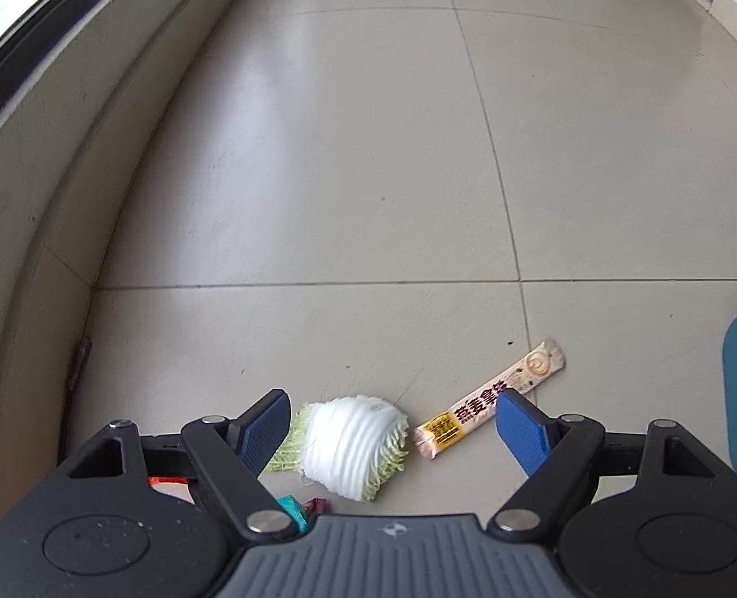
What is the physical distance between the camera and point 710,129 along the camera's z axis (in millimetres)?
487

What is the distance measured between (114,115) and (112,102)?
1.8 cm

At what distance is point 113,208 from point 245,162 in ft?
0.580

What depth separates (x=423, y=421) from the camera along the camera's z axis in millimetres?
340

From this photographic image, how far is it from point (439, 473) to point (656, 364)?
23.9 cm

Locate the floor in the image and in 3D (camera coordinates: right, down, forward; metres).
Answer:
[369,145], at (0.000, -0.182, 0.477)

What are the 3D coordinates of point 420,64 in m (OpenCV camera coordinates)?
(0.072, -0.345, 0.550)

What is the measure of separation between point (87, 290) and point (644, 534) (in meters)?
0.497

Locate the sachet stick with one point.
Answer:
[491,397]

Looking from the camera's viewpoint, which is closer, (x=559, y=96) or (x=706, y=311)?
(x=706, y=311)

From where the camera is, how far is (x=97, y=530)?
0.166 ft

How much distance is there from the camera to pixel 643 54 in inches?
22.85

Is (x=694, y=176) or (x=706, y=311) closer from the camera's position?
(x=706, y=311)

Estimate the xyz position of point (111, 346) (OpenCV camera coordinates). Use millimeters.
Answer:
(-272, 50, 384)

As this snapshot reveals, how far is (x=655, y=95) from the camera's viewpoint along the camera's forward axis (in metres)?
0.520

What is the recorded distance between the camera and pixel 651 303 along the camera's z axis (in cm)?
37.0

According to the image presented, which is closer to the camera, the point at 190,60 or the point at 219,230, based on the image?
the point at 219,230

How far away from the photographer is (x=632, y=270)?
387 millimetres

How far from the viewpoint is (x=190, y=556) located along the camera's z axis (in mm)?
50
